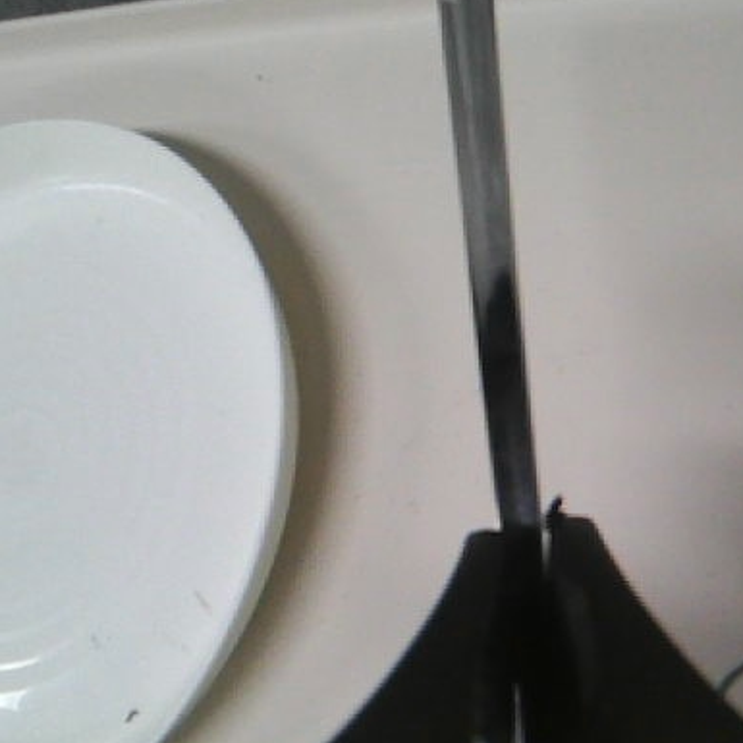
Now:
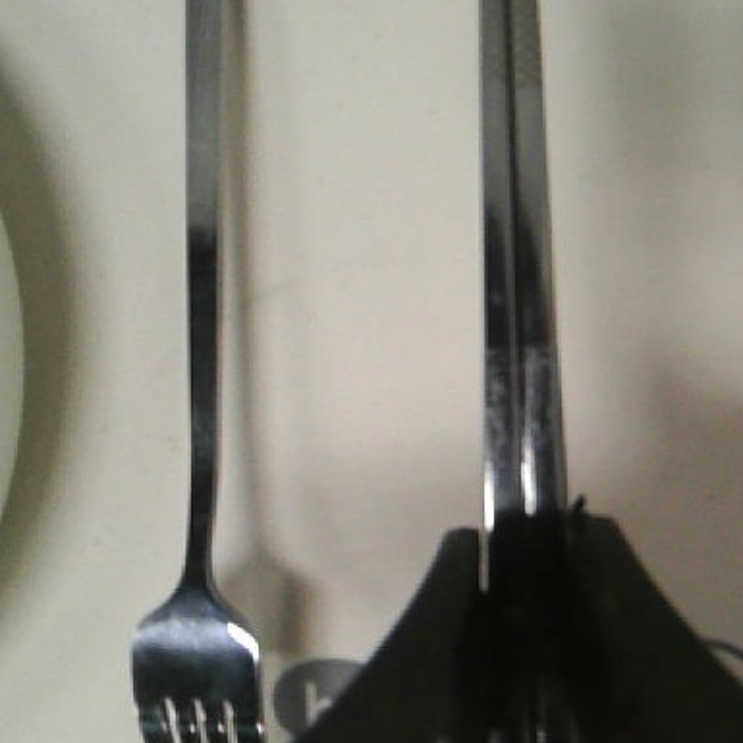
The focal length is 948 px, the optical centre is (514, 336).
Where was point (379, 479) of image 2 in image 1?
hidden
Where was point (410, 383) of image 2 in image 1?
[619, 447]
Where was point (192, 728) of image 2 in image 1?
out of view
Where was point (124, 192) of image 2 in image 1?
[381, 304]
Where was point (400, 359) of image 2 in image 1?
[611, 428]
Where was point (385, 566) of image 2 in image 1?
hidden
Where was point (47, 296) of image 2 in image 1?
[315, 389]
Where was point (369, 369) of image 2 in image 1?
[584, 437]
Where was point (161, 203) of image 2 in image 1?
[411, 311]
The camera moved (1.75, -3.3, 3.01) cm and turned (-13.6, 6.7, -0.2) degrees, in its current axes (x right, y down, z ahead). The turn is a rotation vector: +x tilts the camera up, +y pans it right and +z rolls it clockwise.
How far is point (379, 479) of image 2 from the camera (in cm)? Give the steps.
Same point in image 1: hidden, so can't triangulate
Estimated depth: about 17.2 cm
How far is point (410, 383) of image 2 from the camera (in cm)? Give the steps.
Same point in image 1: (619, 447)
Lens distortion: small
Without the rotation = (619, 447) rotated by (13.6, -6.7, 0.2) degrees = (507, 221)
Disparity in y = 221 - 383 = -162 px
Pixels from centre = 221 - 336 = -115 px
Depth = (focal length * move down - pixels from centre * move ahead) / disparity = (948 * (-3.3) - (-115) * 3.01) / (-162) = (-3128.4 - (-346.15)) / (-162) = -2782.25 / (-162) = 17.2 cm
